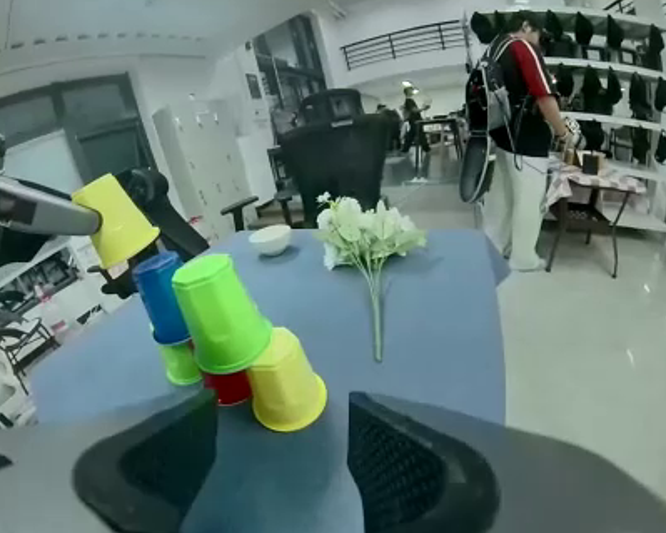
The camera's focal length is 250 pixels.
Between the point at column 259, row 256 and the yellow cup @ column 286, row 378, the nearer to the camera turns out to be the yellow cup @ column 286, row 378.
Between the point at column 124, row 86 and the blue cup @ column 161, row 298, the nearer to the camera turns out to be the blue cup @ column 161, row 298.
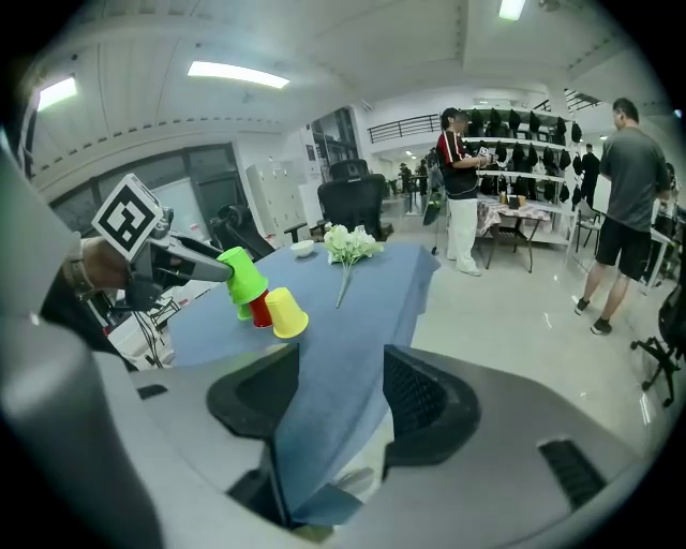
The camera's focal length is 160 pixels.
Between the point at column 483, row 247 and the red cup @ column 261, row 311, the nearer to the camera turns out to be the red cup @ column 261, row 311.
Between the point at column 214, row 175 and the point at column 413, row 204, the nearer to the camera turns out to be the point at column 214, row 175.
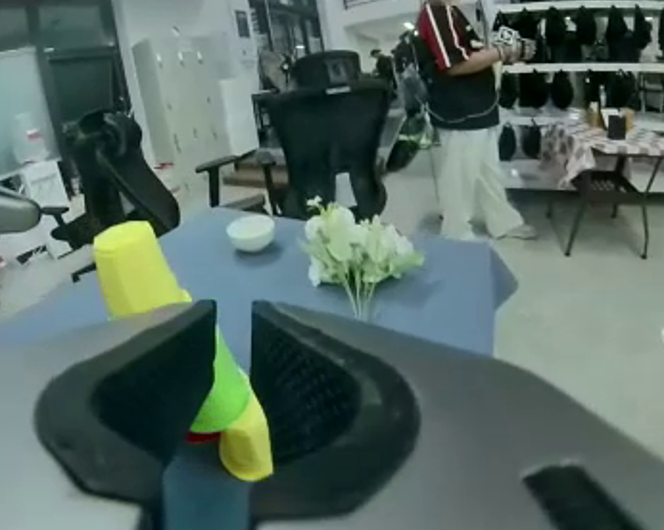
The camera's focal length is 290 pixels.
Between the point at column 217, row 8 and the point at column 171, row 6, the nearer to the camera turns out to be the point at column 171, row 6.
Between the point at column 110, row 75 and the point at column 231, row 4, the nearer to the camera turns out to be the point at column 110, row 75.
